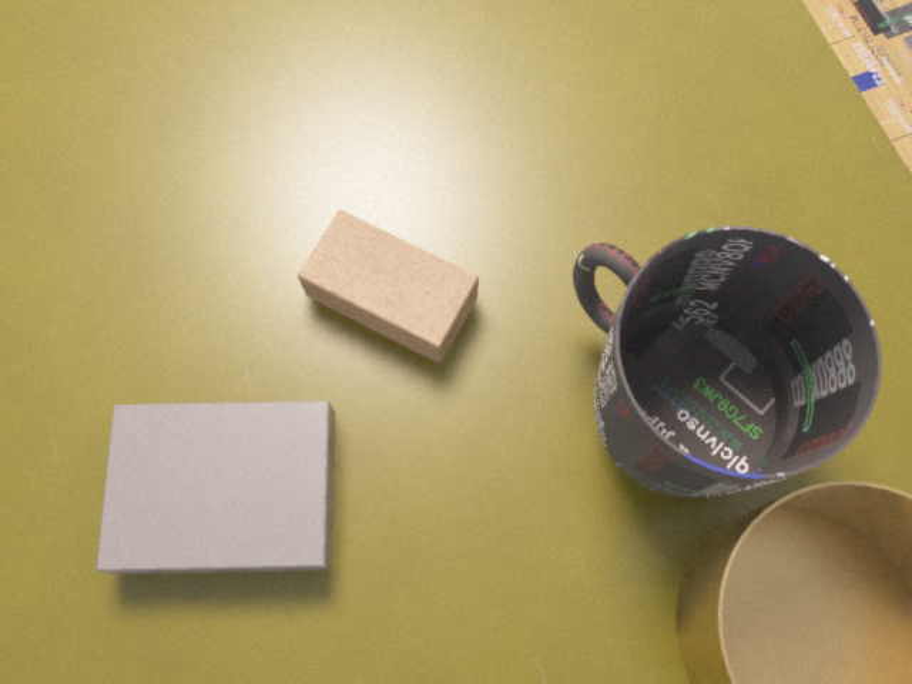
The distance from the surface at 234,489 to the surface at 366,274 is 4.6 inches.
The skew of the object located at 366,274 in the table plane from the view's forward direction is 62 deg.
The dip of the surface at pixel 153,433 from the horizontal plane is 0 deg.
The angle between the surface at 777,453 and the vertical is 6 deg.
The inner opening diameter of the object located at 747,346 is 3.8 inches.
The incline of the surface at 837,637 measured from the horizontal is 0 deg.
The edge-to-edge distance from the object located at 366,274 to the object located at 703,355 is 1.8 inches.
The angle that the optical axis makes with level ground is 72 deg.
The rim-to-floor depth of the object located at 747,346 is 3.6 inches.
